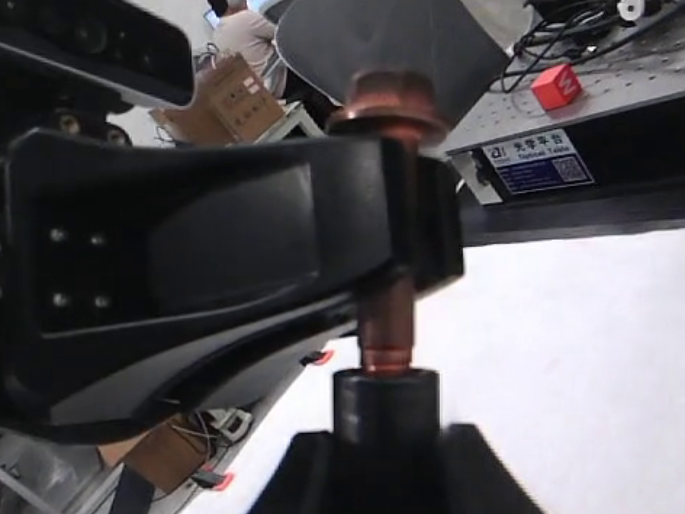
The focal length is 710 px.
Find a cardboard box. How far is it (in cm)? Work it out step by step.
Position in the image: (234, 109)
Edge pixels: (185, 141), (260, 80)
Apparent span = √((260 − 185)² + (141 − 80)²) = 97 px
Real span ≈ 29.1 cm
Depth = focal length × real span / apparent span = 710 × 29.1 / 97 = 213.0 cm
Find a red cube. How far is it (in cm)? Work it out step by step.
Position in the image: (556, 87)
Edge pixels: (547, 69), (565, 104)
Apparent span = √((565 − 547)² + (104 − 69)²) = 39 px
Real span ≈ 3.7 cm
Depth = focal length × real span / apparent span = 710 × 3.7 / 39 = 67.4 cm
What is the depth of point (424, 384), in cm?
10.9
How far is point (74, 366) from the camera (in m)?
0.128
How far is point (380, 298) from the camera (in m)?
0.111
